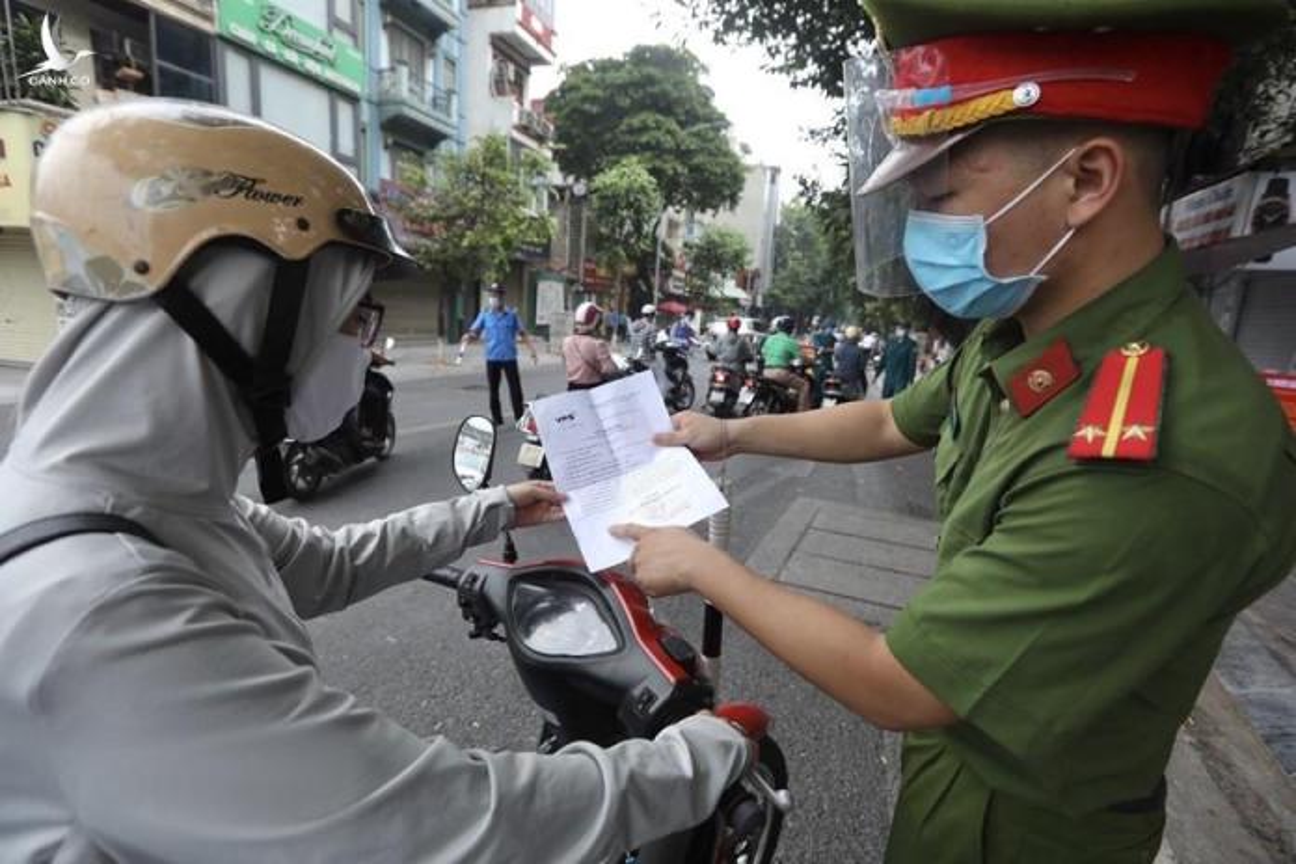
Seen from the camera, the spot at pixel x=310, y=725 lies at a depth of 0.563 m.
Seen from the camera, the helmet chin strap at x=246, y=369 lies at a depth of 0.666 m.
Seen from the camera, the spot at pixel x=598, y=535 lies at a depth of 0.877 m.
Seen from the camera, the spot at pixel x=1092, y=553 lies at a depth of 0.599 m.
